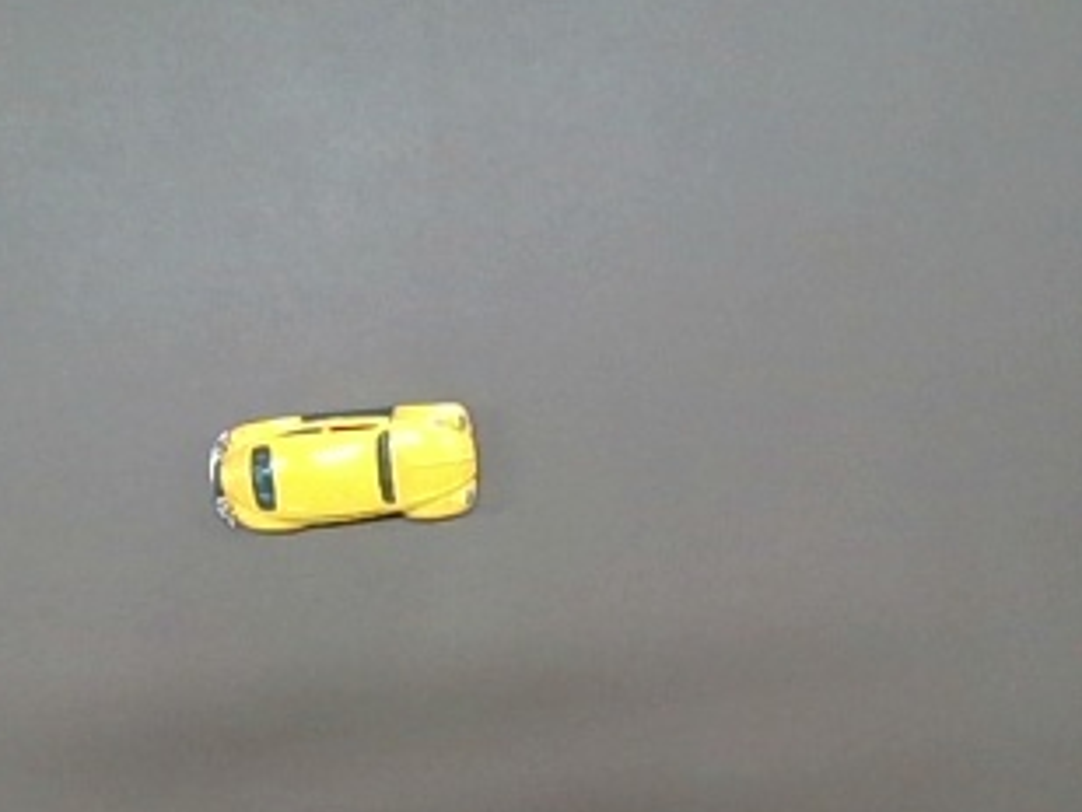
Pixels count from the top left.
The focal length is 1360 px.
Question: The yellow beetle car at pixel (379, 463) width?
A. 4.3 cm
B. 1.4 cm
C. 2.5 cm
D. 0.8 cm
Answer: A. 4.3 cm

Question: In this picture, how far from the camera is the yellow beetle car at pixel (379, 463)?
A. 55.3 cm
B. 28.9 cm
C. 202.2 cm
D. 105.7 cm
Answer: A. 55.3 cm

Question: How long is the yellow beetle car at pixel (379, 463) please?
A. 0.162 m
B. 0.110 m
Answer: B. 0.110 m

